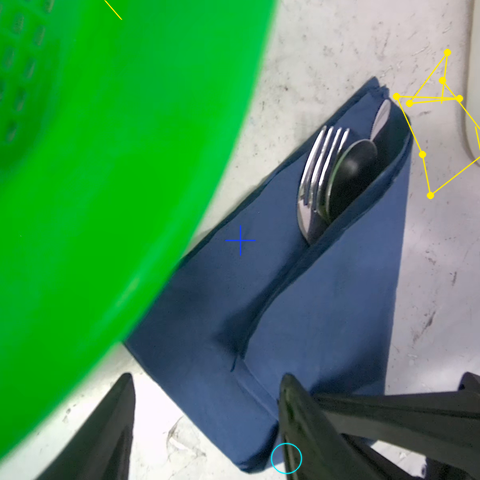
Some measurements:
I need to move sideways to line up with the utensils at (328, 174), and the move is 68 millimeters to the right.
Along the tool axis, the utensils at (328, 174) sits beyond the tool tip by 88 millimeters.
